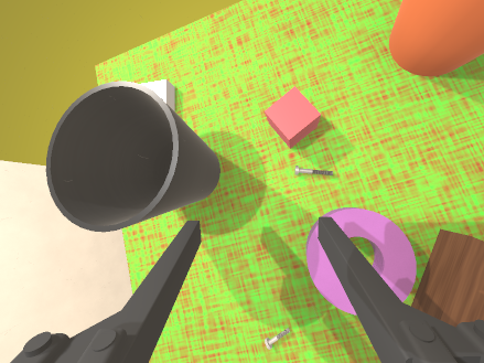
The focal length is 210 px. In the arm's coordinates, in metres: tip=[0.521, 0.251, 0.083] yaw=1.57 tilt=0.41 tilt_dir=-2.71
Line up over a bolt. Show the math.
Bolt: pixel (312, 171)
Where the gripper would land: (273, 216)
Offset right in the image ≈ 0.034 m
Offset up in the image ≈ 0.037 m
Image right, in the arm's axes = (cos(yaw), sin(yaw)) = (cos(1.57), sin(1.57)) = (0.001, 1.000)
Image up, in the arm's axes = (-sin(yaw), cos(yaw)) = (-1.000, 0.001)
Move = offset right · image right + offset up · image up = 0.034 · (0.001, 1.000) + 0.037 · (-1.000, 0.001) = (-0.037, 0.034) m
New position = tip + move = (0.521, 0.251) + (-0.037, 0.034) = (0.484, 0.285) m
Length of the move = √((-0.037)² + 0.034²) = 0.050 m
Lined up before the move (within 0.02 m)? 0.050 ≥ 0.02, so no
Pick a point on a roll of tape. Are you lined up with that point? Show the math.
Roll of tape: pixel (385, 260)
Where the gripper would land: (273, 216)
Offset right in the image ≈ 0.077 m
Offset up in the image ≈ -0.028 m
Image right, in the arm's axes = (cos(yaw), sin(yaw)) = (cos(1.57), sin(1.57)) = (0.001, 1.000)
Image up, in the arm's axes = (-sin(yaw), cos(yaw)) = (-1.000, 0.001)
Move = offset right · image right + offset up · image up = 0.077 · (0.001, 1.000) + (-0.028) · (-1.000, 0.001) = (0.028, 0.077) m
New position = tip + move = (0.521, 0.251) + (0.028, 0.077) = (0.549, 0.328) m
Length of the move = √(0.028² + 0.077²) = 0.082 m
Lined up (within 0.02 m)? 0.082 ≥ 0.02, so no
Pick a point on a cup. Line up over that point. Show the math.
Cup: pixel (126, 159)
Where the gripper would land: (273, 216)
Offset right in the image ≈ -0.106 m
Offset up in the image ≈ 0.048 m
Image right, in the arm's axes = (cos(yaw), sin(yaw)) = (cos(1.57), sin(1.57)) = (0.001, 1.000)
Image up, in the arm's axes = (-sin(yaw), cos(yaw)) = (-1.000, 0.001)
Move = offset right · image right + offset up · image up = -0.106 · (0.001, 1.000) + 0.048 · (-1.000, 0.001) = (-0.048, -0.106) m
New position = tip + move = (0.521, 0.251) + (-0.048, -0.106) = (0.473, 0.145) m
Length of the move = √((-0.048)² + (-0.106)²) = 0.116 m
Lined up before the move (within 0.02 m)? 0.116 ≥ 0.02, so no
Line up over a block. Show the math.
Block: pixel (292, 117)
Where the gripper would land: (273, 216)
Offset right in the image ≈ 0.020 m
Offset up in the image ≈ 0.076 m
Image right, in the arm's axes = (cos(yaw), sin(yaw)) = (cos(1.57), sin(1.57)) = (0.001, 1.000)
Image up, in the arm's axes = (-sin(yaw), cos(yaw)) = (-1.000, 0.001)
Move = offset right · image right + offset up · image up = 0.020 · (0.001, 1.000) + 0.076 · (-1.000, 0.001) = (-0.076, 0.020) m
New position = tip + move = (0.521, 0.251) + (-0.076, 0.020) = (0.445, 0.271) m
Length of the move = √((-0.076)² + 0.020²) = 0.079 m
Lined up before the move (within 0.02 m)? 0.079 ≥ 0.02, so no
